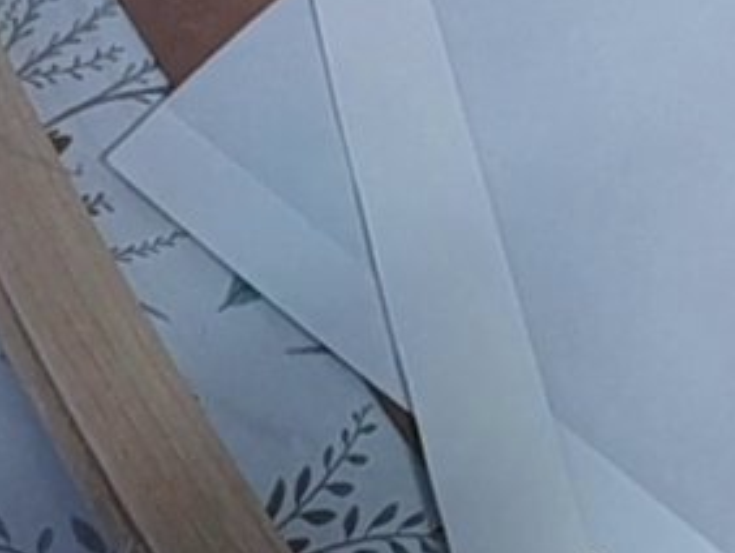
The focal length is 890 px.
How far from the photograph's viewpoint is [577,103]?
0.18 meters

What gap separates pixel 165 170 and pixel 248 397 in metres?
0.05

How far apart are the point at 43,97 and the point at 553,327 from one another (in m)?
0.11

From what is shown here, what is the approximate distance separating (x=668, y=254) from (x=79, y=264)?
0.11m

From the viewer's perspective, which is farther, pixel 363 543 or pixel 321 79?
pixel 321 79

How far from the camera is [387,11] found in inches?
7.36

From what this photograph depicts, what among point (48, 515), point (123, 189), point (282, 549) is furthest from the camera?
point (123, 189)

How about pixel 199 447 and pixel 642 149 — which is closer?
pixel 199 447

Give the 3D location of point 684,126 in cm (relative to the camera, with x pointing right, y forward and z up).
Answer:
(6.9, 18.6, 3.4)

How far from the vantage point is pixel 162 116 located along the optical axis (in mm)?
173

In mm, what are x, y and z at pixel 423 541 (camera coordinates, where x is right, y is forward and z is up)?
(10, 155, -47)

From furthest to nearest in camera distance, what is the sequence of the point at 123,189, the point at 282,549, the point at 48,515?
the point at 123,189
the point at 48,515
the point at 282,549

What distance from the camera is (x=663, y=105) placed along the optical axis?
18.7 centimetres

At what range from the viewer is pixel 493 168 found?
0.18 m

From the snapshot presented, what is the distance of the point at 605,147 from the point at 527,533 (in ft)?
0.27

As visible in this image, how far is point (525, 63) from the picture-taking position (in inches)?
7.34

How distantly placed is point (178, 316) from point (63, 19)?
72 millimetres

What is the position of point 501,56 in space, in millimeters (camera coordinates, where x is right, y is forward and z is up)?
(28, 186, 48)

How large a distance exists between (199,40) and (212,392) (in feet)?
0.24

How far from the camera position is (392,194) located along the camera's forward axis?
0.569 feet

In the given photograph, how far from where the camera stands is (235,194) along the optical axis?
6.68 inches

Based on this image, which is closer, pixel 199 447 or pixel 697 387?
pixel 199 447

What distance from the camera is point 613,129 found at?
18.4cm
